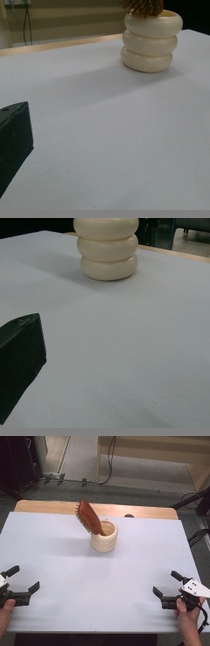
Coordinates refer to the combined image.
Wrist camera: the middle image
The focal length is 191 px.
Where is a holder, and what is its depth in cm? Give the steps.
Pixel: (107, 247)
Edges: (78, 249), (136, 249)
Span in pixels = 136 - 78 = 58 px
Real span: about 9.4 cm
Depth = focal length * real span / span in pixels = 191 * 9.4 / 58 = 31.0 cm
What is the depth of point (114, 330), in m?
0.219
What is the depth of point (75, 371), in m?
0.173
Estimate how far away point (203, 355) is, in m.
0.186
